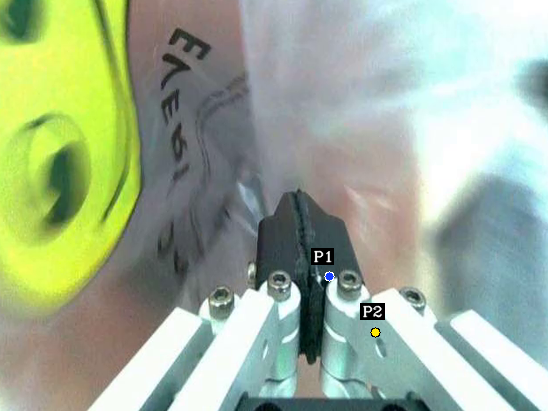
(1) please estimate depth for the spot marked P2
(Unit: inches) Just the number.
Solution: 3.0
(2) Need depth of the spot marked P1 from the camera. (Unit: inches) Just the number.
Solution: 3.8
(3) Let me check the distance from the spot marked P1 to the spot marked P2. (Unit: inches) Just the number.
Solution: 0.9
